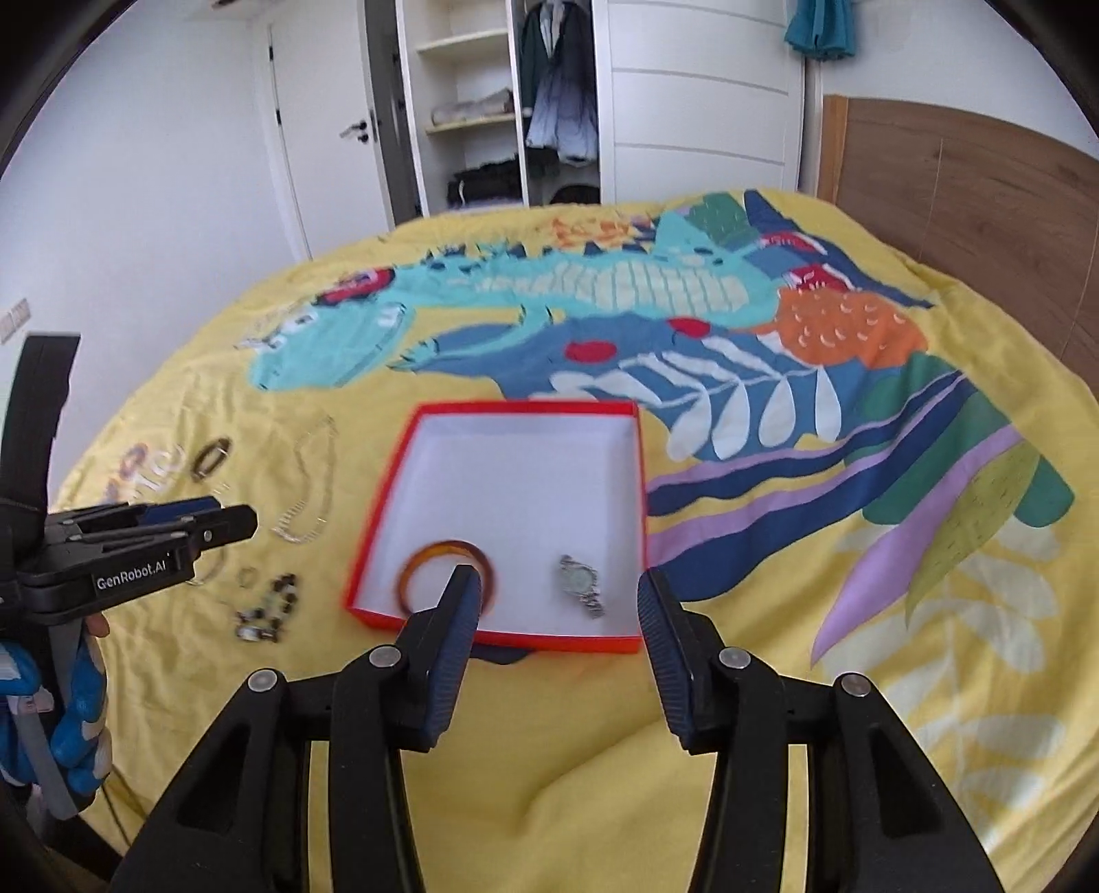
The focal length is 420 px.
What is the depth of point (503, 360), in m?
0.493
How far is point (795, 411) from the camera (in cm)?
38.1
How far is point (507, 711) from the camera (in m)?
0.232
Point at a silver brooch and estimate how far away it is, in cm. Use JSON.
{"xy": [578, 578], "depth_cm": 29.0}
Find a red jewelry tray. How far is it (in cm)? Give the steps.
Position in the image: (536, 481)
Edge pixels: (369, 516), (645, 528)
Apparent size = sqrt((645 - 369)**2 + (528 - 516)**2) = 276 px
Physical size ~ 21.4 cm
Depth = focal length * physical size / apparent size = 420 * 21.4 / 276 = 32.6 cm
